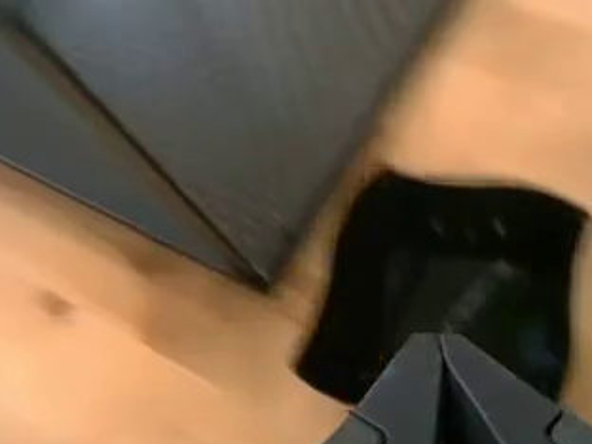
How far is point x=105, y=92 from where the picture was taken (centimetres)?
33.9cm
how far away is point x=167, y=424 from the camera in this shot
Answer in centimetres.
24.7cm
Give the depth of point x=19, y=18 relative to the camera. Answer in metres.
0.388m
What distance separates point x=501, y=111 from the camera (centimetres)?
26.7cm
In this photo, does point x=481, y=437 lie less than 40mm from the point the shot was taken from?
No
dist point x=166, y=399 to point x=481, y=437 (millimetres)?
199mm
